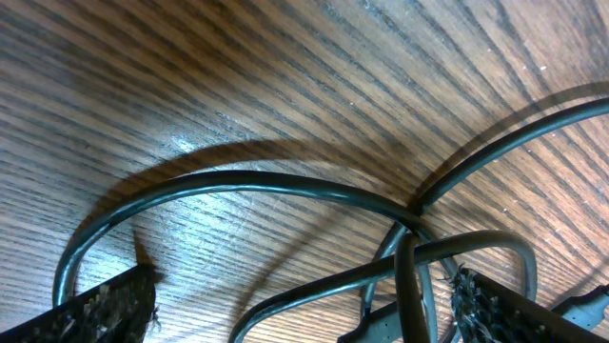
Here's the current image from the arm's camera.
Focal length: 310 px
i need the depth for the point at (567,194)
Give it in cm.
10.3
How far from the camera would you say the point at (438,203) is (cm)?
9.6
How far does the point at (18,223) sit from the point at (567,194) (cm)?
16.4
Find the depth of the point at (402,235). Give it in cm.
9.4
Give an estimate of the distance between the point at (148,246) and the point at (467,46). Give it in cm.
9.8
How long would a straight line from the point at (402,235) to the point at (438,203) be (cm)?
1.5
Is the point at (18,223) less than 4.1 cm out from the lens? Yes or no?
No.
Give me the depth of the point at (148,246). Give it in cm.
8.9
